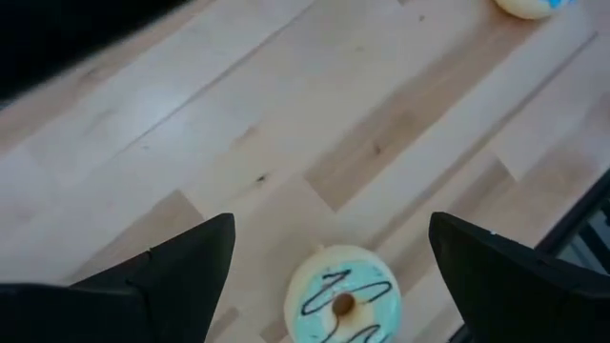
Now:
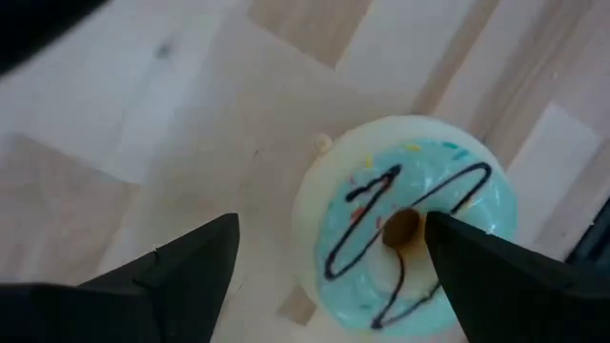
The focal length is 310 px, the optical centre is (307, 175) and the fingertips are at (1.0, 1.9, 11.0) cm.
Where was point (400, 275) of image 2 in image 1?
[335, 326]
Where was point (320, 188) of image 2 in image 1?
[312, 267]
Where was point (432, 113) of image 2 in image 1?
[377, 247]
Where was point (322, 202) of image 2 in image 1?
[311, 274]
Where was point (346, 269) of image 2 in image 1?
[312, 311]
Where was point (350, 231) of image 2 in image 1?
[319, 293]
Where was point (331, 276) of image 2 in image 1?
[303, 313]
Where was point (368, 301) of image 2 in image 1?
[317, 333]
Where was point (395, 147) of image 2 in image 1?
[351, 260]
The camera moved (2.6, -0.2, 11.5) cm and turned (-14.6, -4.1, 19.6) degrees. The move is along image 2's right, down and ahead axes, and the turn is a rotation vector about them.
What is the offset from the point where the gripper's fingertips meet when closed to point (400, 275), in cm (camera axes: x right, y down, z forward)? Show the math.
Same point in image 1: (335, 326)
Lens distortion: small
With the camera's turn undone = (335, 326) rotated by (14.6, 4.1, -19.6) degrees = (387, 220)
Parallax in y = 220 − 275 = -55 px
Pixels from centre = 220 − 175 = 45 px
Depth = (focal length × move down − pixels from centre × move ahead) ÷ parallax = (310 × (-0.2) − 45 × 11.5) ÷ (-55) = (-62 − 517.5) ÷ (-55) = -579.5 ÷ (-55) = 10.5 cm
Right of the camera = (x − centre x) × depth ÷ focal length = (400 − 307) × 10.5 ÷ 310 = 3.1 cm
Down from the camera = (y − centre y) × depth ÷ focal length = (275 − 175) × 10.5 ÷ 310 = 3.4 cm
Offset = (right, down, depth) − fingertips = (3.1, 3.4, 10.5) − (1.0, 1.9, 11.0) = (2.1, 1.5, -0.5) cm
If I closed now, would that point be between the fingertips? maybe
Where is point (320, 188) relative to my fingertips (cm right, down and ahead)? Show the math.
Same point in image 1: (312, 267)
Lens distortion: small
With the camera's turn undone = (312, 267) rotated by (14.6, 4.1, -19.6) degrees = (350, 177)
Parallax in x = 350 − 320 = 30 px
Pixels from centre = 350 − 307 = 43 px
Depth = (focal length × move right − pixels from centre × move ahead) ÷ parallax = (310 × 2.6 − 43 × 11.5) ÷ 30 = (806 − 494.5) ÷ 30 = 311.5 ÷ 30 = 10.4 cm
Right of the camera = (x − centre x) × depth ÷ focal length = (320 − 307) × 10.4 ÷ 310 = 0.4 cm
Down from the camera = (y − centre y) × depth ÷ focal length = (188 − 175) × 10.4 ÷ 310 = 0.4 cm
Offset = (right, down, depth) − fingertips = (0.4, 0.4, 10.4) − (1.0, 1.9, 11.0) = (-0.6, -1.5, -0.6) cm
If I closed now, would that point be between the fingertips? maybe
